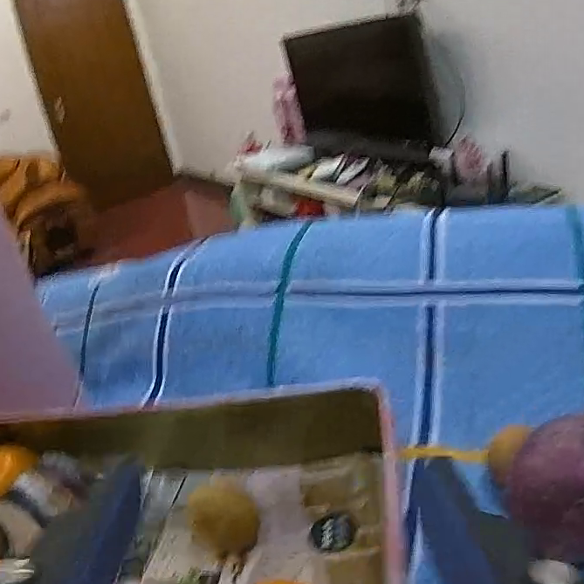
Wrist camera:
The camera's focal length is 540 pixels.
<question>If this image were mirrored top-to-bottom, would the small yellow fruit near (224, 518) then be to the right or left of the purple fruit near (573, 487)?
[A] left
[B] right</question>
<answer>[A] left</answer>
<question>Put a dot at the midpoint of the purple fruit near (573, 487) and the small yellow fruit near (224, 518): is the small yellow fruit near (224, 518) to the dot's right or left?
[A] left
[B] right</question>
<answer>[A] left</answer>
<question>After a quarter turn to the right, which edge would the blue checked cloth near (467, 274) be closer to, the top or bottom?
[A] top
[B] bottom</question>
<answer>[B] bottom</answer>
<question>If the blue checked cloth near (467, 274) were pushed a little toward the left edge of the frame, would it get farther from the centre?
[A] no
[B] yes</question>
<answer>[A] no</answer>
